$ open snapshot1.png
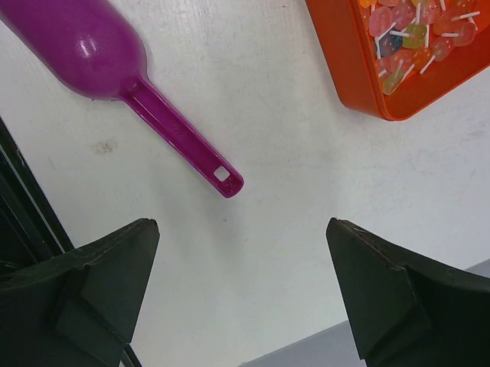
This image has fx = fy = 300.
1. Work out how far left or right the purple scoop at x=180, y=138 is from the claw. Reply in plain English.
Taken left-right from the claw, the purple scoop at x=180, y=138 is located 0.048 m to the left.
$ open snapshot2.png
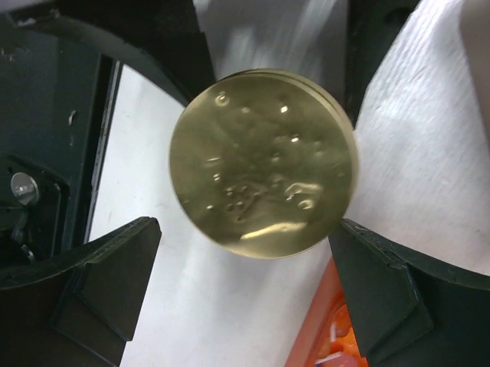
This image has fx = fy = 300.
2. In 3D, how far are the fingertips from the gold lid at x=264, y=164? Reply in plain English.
Distance from the fingertips to the gold lid at x=264, y=164: 0.037 m.
